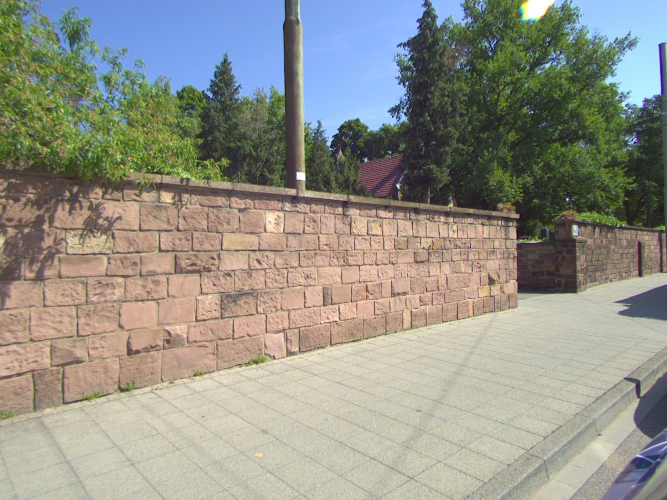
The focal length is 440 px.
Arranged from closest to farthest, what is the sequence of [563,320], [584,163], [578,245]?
1. [563,320]
2. [578,245]
3. [584,163]

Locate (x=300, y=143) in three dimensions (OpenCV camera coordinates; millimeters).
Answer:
(-547, -1654, 6988)

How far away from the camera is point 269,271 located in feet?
16.5

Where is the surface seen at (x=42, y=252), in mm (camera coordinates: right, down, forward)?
(-2370, 22, 3381)

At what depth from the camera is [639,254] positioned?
725 inches

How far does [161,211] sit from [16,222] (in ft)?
3.93

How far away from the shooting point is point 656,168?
31.6m

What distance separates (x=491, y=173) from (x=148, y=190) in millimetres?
25048

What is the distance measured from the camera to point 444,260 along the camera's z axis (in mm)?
7691

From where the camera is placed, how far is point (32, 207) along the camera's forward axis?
3318 millimetres

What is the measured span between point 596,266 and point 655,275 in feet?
19.4

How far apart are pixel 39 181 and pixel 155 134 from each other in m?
2.11

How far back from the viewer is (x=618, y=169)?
29.4 m

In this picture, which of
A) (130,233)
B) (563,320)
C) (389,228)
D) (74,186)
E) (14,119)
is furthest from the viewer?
(563,320)

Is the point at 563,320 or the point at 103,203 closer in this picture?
the point at 103,203

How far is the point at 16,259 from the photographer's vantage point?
3.26 meters

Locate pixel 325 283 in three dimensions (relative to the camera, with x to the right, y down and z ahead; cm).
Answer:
(-11, 42, 569)

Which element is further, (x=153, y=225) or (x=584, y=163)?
(x=584, y=163)

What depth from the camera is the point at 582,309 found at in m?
9.54

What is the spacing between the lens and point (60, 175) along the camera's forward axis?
3.48 metres

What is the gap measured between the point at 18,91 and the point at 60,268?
1.35m

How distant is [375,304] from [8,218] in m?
4.53
